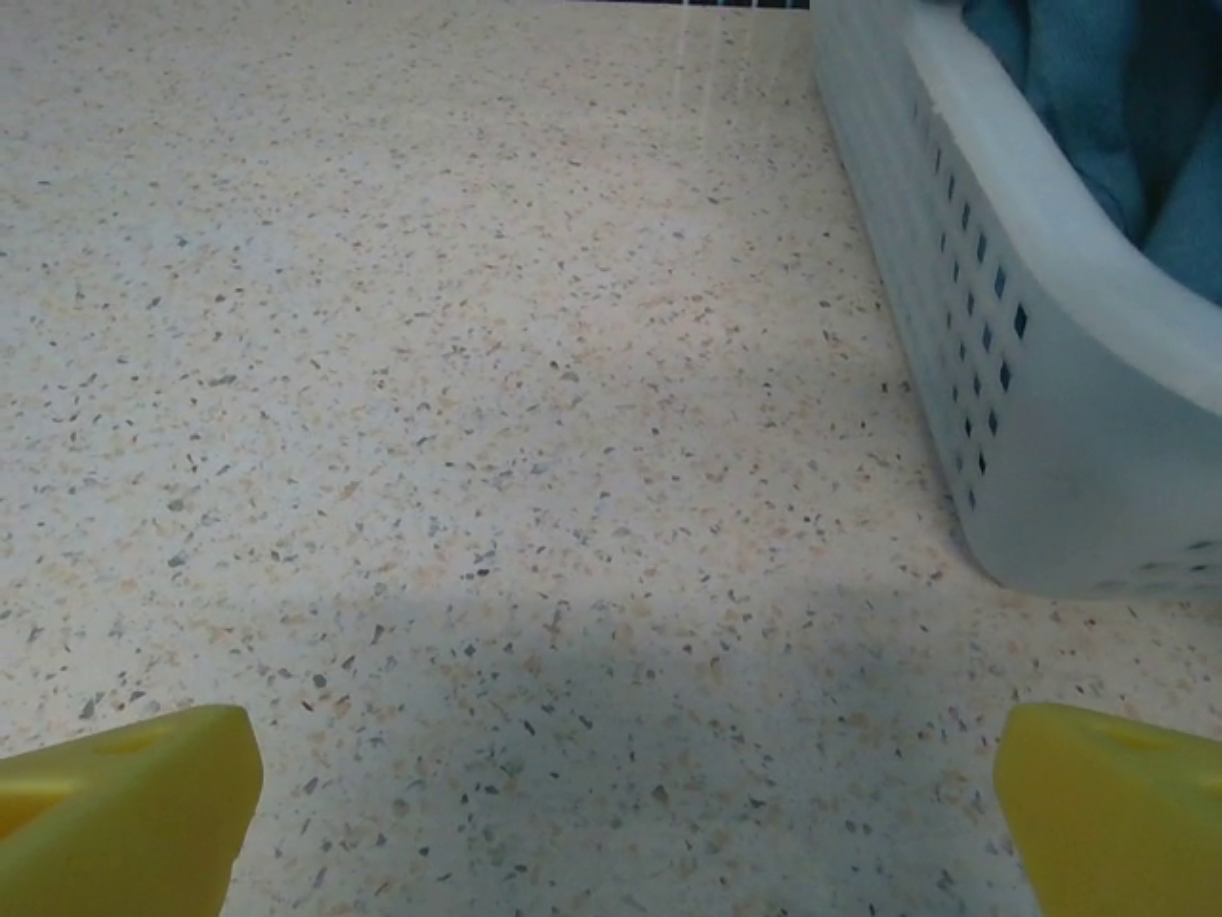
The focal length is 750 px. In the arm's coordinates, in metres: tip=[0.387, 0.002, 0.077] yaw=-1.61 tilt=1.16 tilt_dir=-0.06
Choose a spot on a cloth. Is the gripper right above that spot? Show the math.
Cloth: pixel (1117, 75)
Where the gripper would land: (607, 864)
Error right in the image ≈ 0.074 m
Error up in the image ≈ 0.086 m
Image right, in the arm's axes = (cos(yaw), sin(yaw)) = (cos(-1.61), sin(-1.61)) = (-0.039, -0.999)
Image up, in the arm's axes = (-sin(yaw), cos(yaw)) = (0.999, -0.039)
Move = error right × image right + error up × image up = 0.074 × (-0.039, -0.999) + 0.086 × (0.999, -0.039) = (0.083, -0.077) m
Target = tip + move = (0.387, 0.002) + (0.083, -0.077) = (0.470, -0.075) m
Distance to move = √(0.083² + (-0.077)²) = 0.113 m
Lined up (within 0.02 m)? 0.113 ≥ 0.02, so no
